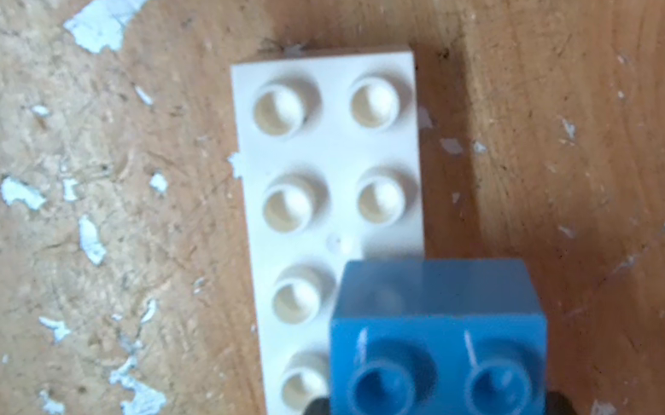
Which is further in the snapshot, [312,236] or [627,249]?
[627,249]

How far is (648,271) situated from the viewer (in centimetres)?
13.1

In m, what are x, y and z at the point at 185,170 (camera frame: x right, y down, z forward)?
(-0.030, -0.009, 0.133)

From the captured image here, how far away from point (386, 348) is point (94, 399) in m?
0.090

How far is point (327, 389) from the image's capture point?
11.2cm

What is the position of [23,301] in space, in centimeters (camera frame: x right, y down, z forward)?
(-6.5, 1.7, 14.5)

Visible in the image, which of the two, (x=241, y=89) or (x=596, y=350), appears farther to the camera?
(x=596, y=350)

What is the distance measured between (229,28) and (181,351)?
6.9cm

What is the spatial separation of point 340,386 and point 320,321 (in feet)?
0.079

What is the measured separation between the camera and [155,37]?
0.125 m

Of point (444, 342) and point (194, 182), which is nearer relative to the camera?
point (444, 342)

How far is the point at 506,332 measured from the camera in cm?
8.5

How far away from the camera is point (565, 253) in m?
0.132

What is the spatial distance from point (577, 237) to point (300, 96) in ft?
0.242

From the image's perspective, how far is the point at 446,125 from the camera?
4.93 inches

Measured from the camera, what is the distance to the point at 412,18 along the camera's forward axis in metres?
0.119

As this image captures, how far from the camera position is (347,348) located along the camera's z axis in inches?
3.48

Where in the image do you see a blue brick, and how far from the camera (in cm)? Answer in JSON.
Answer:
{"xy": [440, 318], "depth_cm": 8.5}
